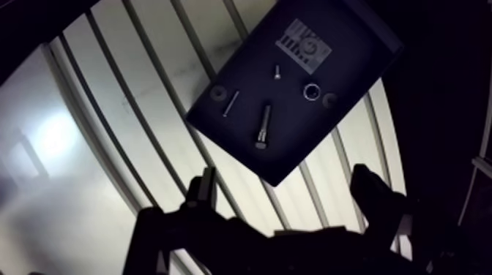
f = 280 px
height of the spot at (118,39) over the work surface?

The spot at (118,39) is 0.000 metres above the work surface.

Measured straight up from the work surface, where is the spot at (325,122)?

Measured up from the work surface, the spot at (325,122) is at 0.018 metres.

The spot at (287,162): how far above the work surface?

Relative to the work surface, the height of the spot at (287,162) is 0.015 metres.

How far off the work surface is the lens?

The lens's height over the work surface is 0.303 metres.

